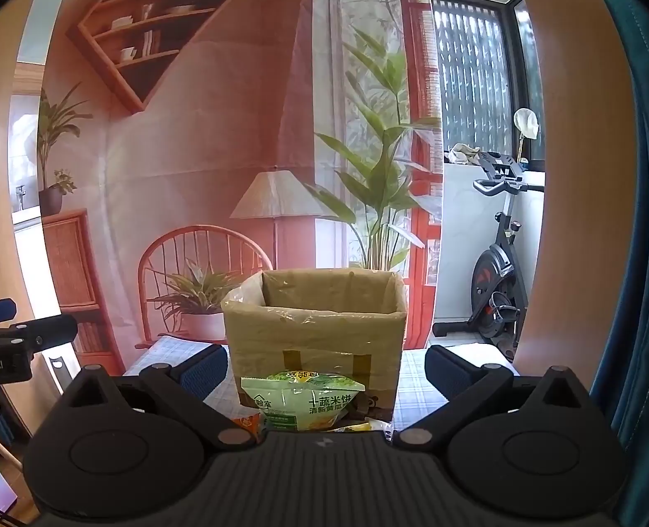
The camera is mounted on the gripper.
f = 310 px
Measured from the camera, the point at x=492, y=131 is 1758 mm away.
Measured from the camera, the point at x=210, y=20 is 595 mm away.
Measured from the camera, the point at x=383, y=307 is 612 mm away.
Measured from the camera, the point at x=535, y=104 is 1433 mm away.
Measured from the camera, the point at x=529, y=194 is 1314 mm away.
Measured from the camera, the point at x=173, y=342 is 770 mm away.
